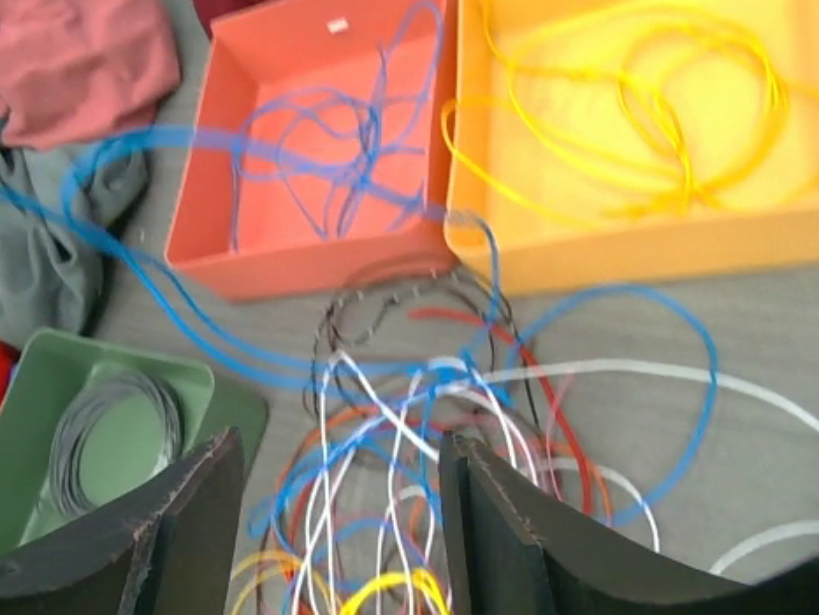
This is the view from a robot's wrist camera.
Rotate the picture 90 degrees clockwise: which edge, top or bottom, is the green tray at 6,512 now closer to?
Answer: Top.
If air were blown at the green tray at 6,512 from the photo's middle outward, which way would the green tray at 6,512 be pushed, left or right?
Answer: Left.
